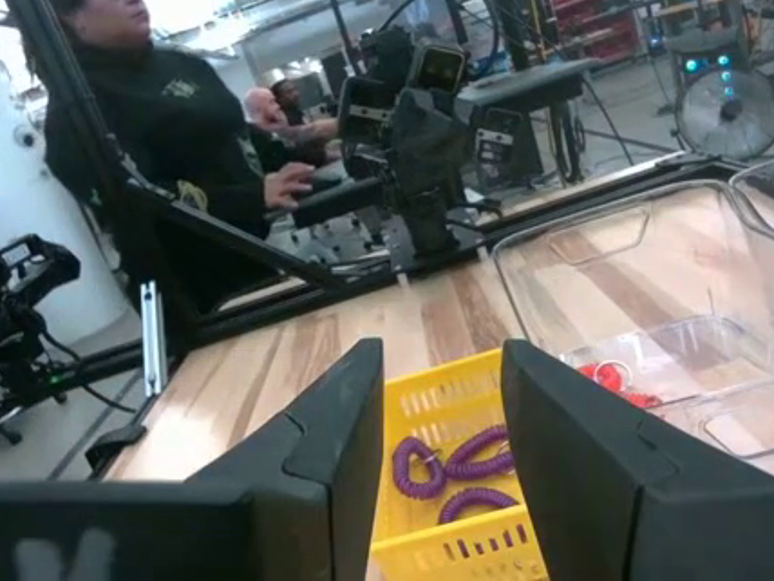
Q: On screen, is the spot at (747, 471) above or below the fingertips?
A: In the shot, the spot at (747, 471) is below the fingertips.
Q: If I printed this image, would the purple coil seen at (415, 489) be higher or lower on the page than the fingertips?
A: The purple coil seen at (415, 489) is lower in the image.
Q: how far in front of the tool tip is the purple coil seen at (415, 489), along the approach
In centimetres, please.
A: Approx. 18.5 cm.
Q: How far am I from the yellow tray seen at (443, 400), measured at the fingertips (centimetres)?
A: 30.7 cm from the fingertips.
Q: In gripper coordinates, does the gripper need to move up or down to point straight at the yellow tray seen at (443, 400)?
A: The gripper should go down.
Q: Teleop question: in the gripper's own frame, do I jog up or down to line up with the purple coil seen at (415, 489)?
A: Move the gripper down.
